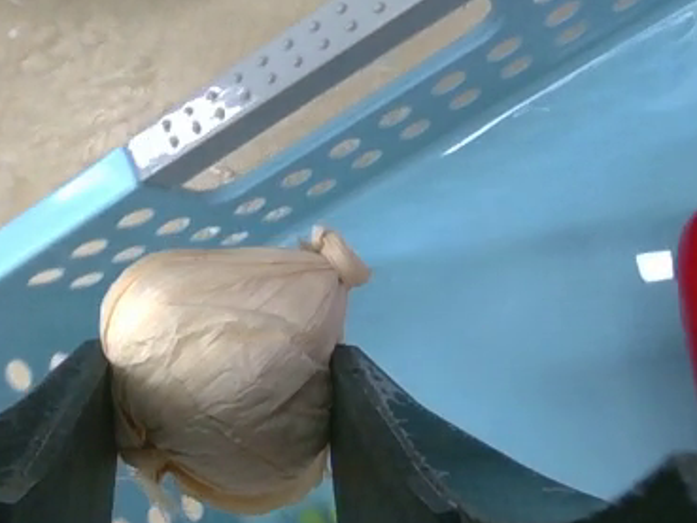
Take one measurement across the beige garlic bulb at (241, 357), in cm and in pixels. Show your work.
True size ≈ 4.3 cm
Endpoints: (226, 250), (263, 512)
Apparent size = sqrt((263 - 226)^2 + (512 - 250)^2) = 265 px
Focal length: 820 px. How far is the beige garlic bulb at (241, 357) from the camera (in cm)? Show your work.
Depth = focal length * true size / apparent size = 820 * 4.3 / 265 = 13.3 cm
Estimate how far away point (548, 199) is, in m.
0.21
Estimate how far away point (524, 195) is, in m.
0.22
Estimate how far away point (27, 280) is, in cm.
19.7
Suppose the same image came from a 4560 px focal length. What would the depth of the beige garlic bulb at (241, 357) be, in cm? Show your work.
Depth = focal length * true size / apparent size = 4560 * 4.3 / 265 = 74.0 cm
